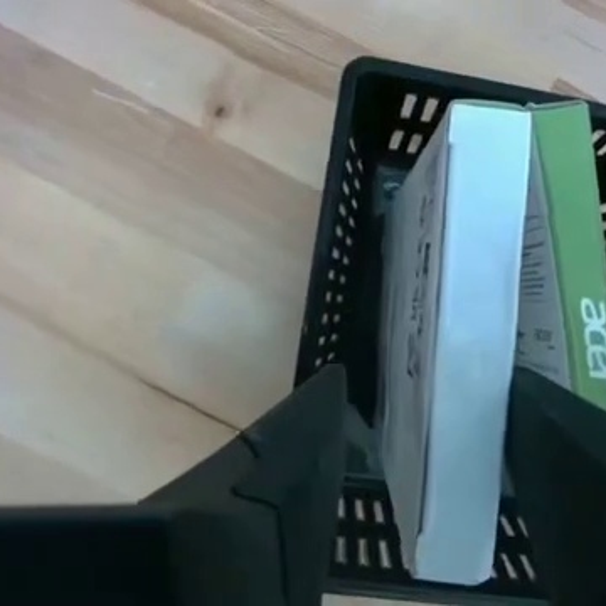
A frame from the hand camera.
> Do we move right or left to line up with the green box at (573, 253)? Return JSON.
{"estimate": "right"}
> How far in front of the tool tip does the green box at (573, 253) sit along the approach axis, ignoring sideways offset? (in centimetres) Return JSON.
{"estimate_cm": 2.9}
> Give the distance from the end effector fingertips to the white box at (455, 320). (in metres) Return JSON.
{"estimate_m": 0.020}
